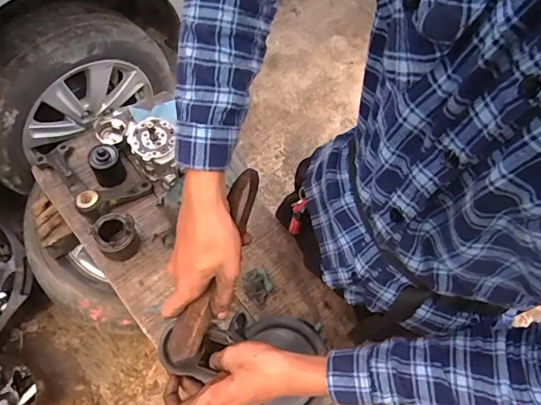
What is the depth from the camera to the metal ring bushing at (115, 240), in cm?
83.1
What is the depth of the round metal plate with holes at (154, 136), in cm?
86.7
